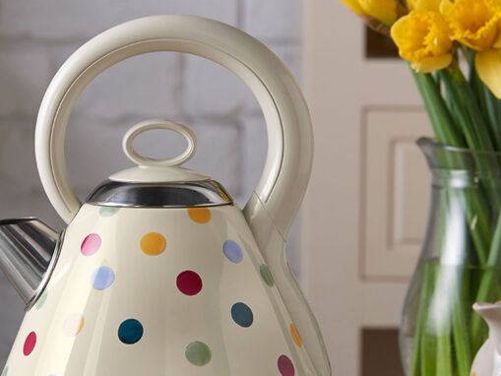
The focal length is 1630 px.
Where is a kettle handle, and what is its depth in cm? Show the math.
Location: (215, 48)
Edge pixels: (51, 82), (311, 127)
Size in the image = sqrt((311 - 51)^2 + (127 - 82)^2) = 264 px
Real size: about 14.1 cm
Depth = focal length * real size / size in the image = 1630 * 14.1 / 264 = 87.1 cm
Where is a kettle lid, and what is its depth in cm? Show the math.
Location: (158, 177)
Edge pixels: (95, 187), (225, 191)
Size in the image = sqrt((225 - 95)^2 + (191 - 187)^2) = 130 px
Real size: about 6.8 cm
Depth = focal length * real size / size in the image = 1630 * 6.8 / 130 = 85.3 cm
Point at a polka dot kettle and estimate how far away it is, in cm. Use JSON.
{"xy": [167, 311], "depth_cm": 81.8}
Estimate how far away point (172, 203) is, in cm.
84.4
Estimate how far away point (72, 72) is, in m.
0.87
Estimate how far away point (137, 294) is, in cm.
82.4
